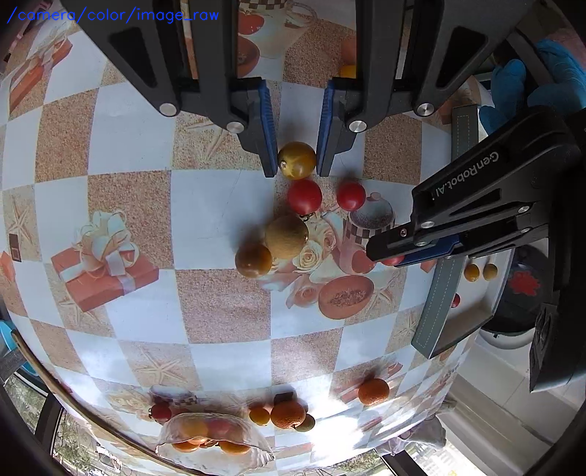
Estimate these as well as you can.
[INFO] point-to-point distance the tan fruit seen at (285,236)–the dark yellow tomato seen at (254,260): 1 inch
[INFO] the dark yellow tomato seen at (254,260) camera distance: 5 inches
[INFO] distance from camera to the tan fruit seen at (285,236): 5 inches
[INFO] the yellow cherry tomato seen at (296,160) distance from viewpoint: 4 inches
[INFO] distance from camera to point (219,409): 6 inches
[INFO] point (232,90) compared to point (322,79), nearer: point (232,90)
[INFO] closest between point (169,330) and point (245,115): point (245,115)
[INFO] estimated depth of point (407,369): 10 inches
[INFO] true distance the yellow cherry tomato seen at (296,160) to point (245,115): 2 inches
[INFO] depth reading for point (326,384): 8 inches
